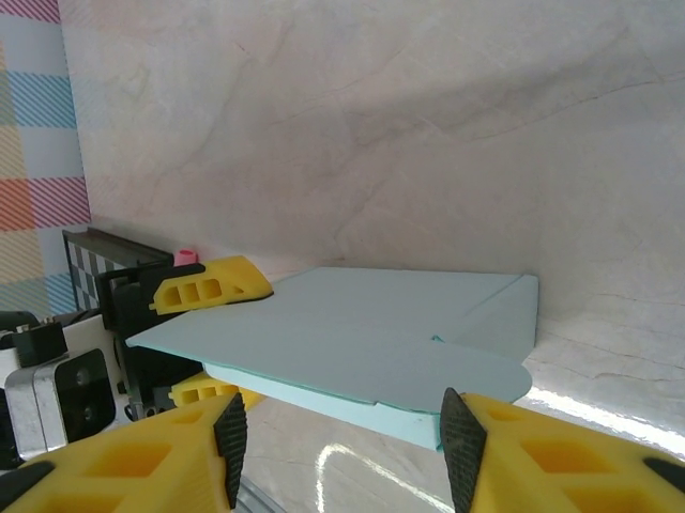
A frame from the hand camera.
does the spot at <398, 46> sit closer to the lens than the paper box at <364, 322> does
no
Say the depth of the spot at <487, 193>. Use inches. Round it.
9
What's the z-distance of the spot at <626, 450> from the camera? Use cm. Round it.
6
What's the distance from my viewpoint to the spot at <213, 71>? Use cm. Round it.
39
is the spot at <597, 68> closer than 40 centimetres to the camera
yes
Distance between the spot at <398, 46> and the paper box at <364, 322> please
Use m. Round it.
0.17
